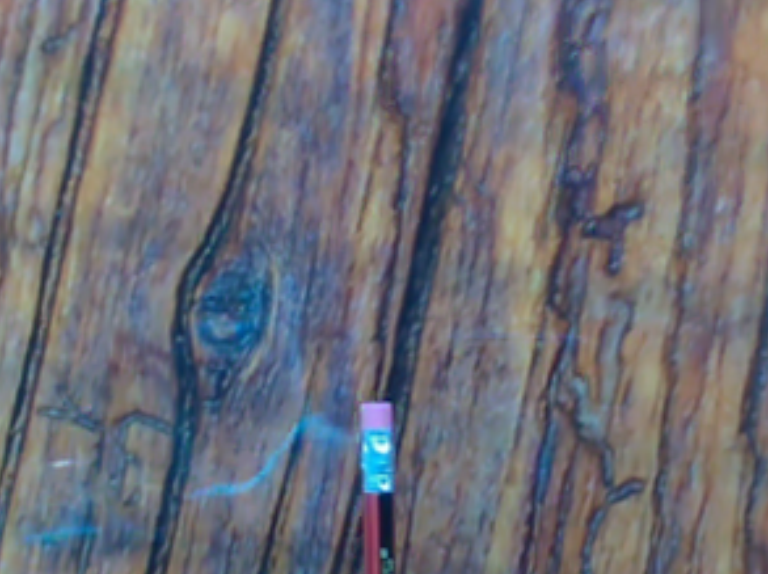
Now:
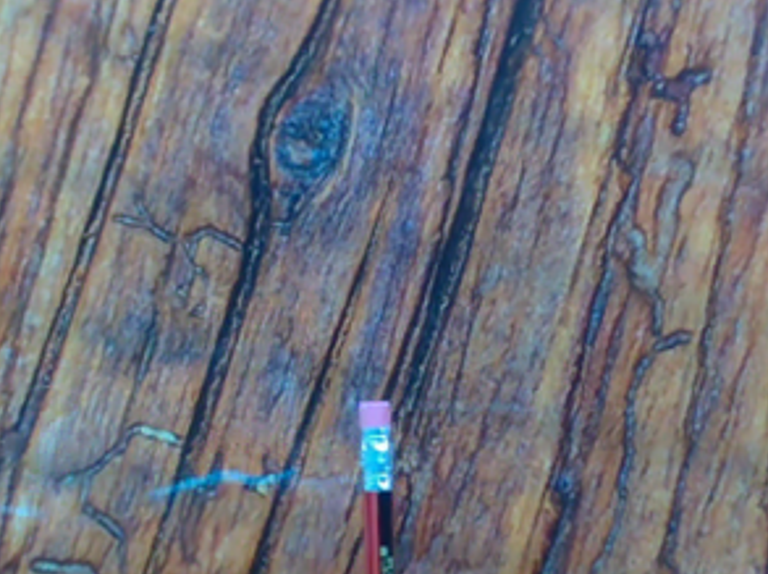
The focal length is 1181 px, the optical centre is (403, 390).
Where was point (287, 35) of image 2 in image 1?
[198, 206]
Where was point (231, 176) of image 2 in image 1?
[155, 357]
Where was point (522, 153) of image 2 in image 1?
[453, 307]
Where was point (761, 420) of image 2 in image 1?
[725, 567]
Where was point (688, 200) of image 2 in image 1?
[629, 342]
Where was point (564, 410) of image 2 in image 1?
[519, 571]
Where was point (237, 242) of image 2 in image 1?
[166, 425]
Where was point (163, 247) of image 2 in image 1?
[92, 437]
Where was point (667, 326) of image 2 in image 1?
[618, 476]
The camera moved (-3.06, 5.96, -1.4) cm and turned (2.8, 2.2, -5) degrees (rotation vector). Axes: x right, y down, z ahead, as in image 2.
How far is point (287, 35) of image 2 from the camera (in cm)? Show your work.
In image 1: (198, 206)
Lens distortion: small
Corrected for the turn = (198, 206) rotated by (-2.8, -2.2, 5) degrees = (167, 244)
Parallax in y = 244 - 35 = 209 px
Pixels from centre = 244 - 390 = -146 px
Depth = (focal length * move down - pixels from centre * move ahead) / parallax = (1181 * 5.96 - (-146) * (-1.4)) / 209 = (7038.76 - 204.4) / 209 = 6834.36 / 209 = 32.7 cm
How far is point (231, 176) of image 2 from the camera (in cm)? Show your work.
In image 1: (155, 357)
Lens distortion: small
Corrected for the turn = (155, 357) rotated by (-2.8, -2.2, 5) degrees = (109, 391)
Parallax in y = 391 - 176 = 215 px
Pixels from centre = 391 - 390 = 1 px
Depth = (focal length * move down - pixels from centre * move ahead) / parallax = (1181 * 5.96 - 1 * (-1.4)) / 215 = (7038.76 - (-1.4)) / 215 = 7040.16 / 215 = 32.7 cm
